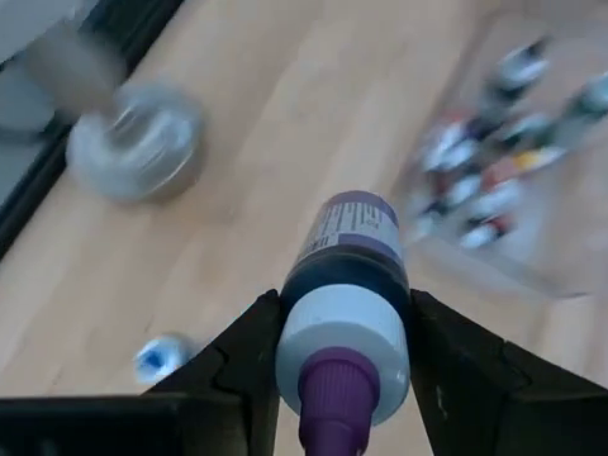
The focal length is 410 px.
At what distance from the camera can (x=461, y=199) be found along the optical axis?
1.353 feet

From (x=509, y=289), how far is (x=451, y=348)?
35.5 centimetres

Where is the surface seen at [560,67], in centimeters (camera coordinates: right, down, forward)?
(28.9, -18.1, 46.2)

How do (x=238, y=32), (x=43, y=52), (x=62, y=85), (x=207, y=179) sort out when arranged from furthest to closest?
(x=238, y=32) > (x=207, y=179) > (x=62, y=85) > (x=43, y=52)

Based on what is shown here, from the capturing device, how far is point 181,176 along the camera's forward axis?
0.39 metres

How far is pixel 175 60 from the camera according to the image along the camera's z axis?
1.537 feet

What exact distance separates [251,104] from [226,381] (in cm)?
42.3

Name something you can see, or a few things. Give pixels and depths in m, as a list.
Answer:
- white collar (342, 332): 0.083 m
- purple food coloring bottle (351, 247): 0.104 m

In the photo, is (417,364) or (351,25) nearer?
(417,364)

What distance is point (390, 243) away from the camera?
0.12 m

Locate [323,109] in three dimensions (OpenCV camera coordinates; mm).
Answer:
(21, -129, 448)

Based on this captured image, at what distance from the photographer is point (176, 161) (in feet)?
1.28

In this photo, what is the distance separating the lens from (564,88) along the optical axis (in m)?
0.45

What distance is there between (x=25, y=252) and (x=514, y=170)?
500 millimetres

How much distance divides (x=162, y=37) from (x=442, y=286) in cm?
41.8

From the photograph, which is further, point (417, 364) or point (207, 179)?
point (207, 179)

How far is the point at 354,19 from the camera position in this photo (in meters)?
0.48

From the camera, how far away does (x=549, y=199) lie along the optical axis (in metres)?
0.41
